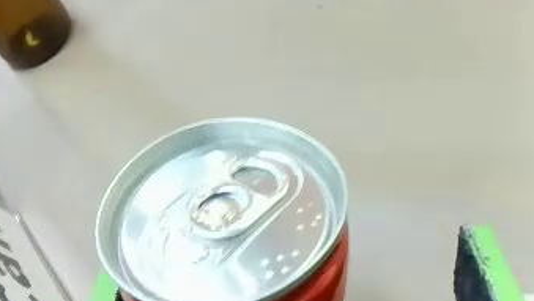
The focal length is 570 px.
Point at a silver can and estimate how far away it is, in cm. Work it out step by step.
Location: (227, 211)
Edges: (98, 217), (345, 217)
Size in pixels = 345 − 98 = 247 px
Actual size ≈ 5.0 cm
Depth = focal length × actual size ÷ size in pixels = 570 × 5.0 ÷ 247 = 11.5 cm
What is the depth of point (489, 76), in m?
0.269
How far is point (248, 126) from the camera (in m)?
0.123
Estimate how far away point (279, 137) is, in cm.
12.2
